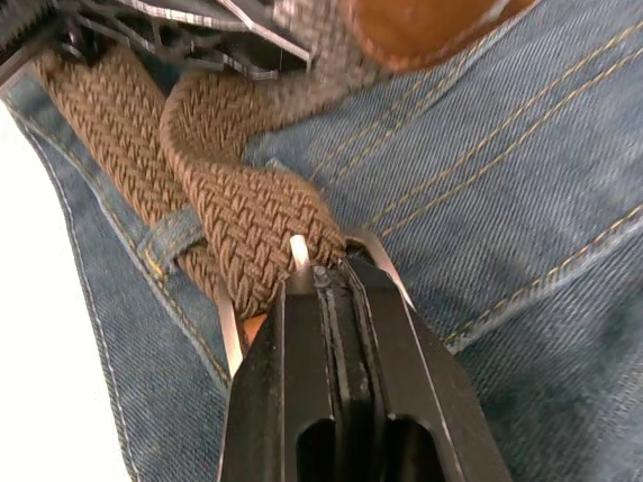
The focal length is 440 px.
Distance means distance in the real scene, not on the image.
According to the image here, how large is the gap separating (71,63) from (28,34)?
0.081 ft

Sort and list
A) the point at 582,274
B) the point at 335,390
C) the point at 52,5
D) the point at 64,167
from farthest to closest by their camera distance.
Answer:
the point at 64,167 > the point at 52,5 > the point at 582,274 > the point at 335,390

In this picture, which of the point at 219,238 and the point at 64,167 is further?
the point at 64,167

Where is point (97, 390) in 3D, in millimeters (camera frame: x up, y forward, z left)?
(-48, 141, 73)

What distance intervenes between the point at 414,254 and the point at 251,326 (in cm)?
4.6

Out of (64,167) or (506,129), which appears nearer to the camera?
(506,129)

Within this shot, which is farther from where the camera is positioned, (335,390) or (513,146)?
(513,146)

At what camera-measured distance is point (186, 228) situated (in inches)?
4.92

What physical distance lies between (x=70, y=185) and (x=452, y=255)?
156 mm

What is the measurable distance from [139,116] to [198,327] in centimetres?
7.0

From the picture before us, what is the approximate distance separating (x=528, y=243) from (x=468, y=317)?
23 mm

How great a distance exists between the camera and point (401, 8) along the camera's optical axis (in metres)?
0.10

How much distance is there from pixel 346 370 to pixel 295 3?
85 mm

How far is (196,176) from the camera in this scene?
0.11 meters

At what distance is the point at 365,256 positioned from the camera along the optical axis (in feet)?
0.35

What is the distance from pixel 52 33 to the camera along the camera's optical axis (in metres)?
0.13

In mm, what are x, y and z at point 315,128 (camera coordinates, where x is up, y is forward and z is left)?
(35, 140, 2)

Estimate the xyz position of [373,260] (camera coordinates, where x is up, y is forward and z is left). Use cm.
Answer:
(-0.4, 10.3, -1.2)

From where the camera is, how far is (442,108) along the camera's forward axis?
131 millimetres

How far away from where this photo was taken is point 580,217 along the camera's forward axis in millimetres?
104

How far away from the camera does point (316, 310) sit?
7.1cm

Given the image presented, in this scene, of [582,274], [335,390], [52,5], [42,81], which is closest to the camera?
[335,390]

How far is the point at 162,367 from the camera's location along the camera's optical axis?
5.08 inches
